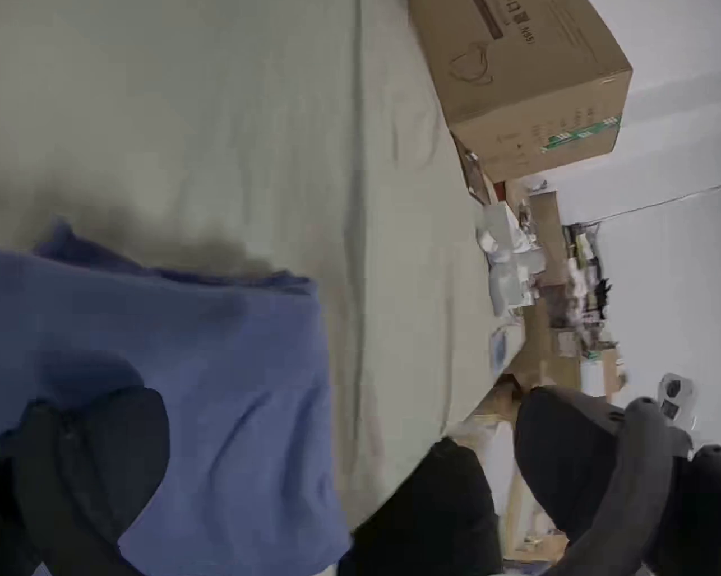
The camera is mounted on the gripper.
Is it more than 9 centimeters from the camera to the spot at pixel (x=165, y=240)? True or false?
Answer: True.
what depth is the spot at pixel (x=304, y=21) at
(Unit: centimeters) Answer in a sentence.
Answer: Relative to the camera, the spot at pixel (x=304, y=21) sits at a depth of 26.8 centimeters.
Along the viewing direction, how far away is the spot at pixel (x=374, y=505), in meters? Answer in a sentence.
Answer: The distance between the lens and the spot at pixel (x=374, y=505) is 0.275 meters.
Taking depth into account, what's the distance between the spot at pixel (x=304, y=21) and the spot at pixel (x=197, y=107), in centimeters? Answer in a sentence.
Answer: The direct distance between the spot at pixel (x=304, y=21) and the spot at pixel (x=197, y=107) works out to 21.3 centimeters.
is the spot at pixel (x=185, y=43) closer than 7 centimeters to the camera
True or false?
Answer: False.
